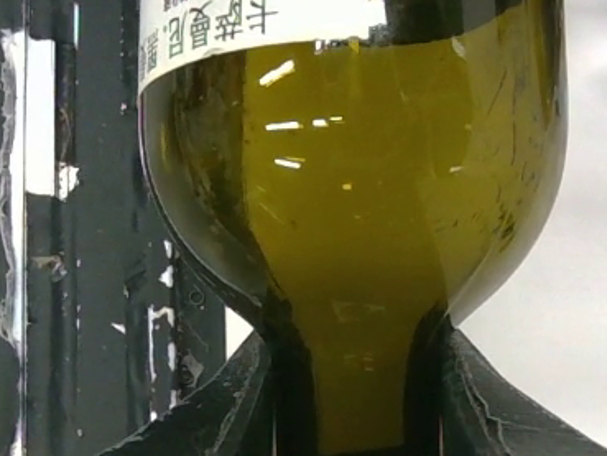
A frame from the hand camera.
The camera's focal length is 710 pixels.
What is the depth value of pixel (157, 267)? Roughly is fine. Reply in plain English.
In this image, the depth of pixel (157, 267) is roughly 31 cm.
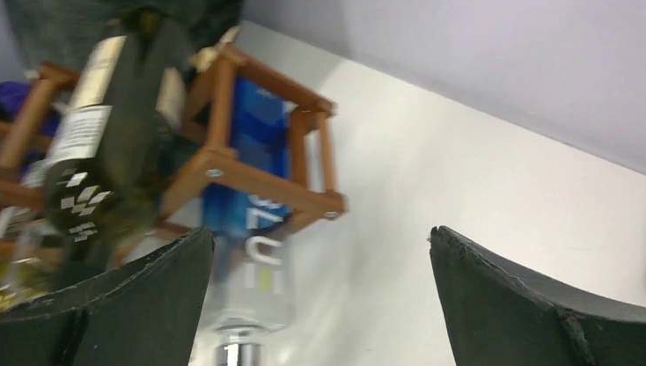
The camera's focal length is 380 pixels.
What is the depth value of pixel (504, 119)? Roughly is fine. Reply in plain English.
In this image, the depth of pixel (504, 119) is roughly 58 cm.
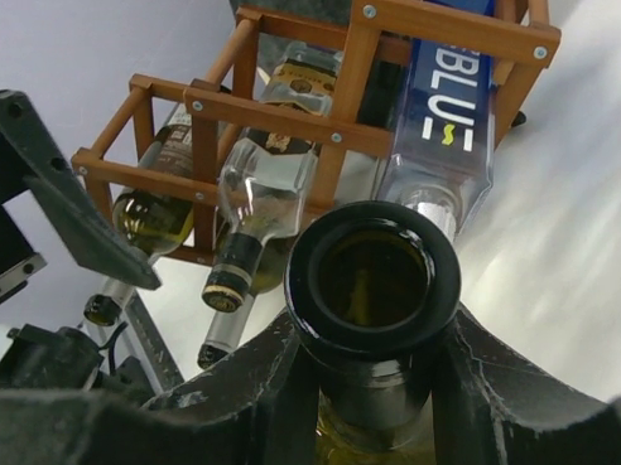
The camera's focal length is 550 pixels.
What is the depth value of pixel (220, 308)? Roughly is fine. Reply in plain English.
In this image, the depth of pixel (220, 308) is roughly 38 cm.
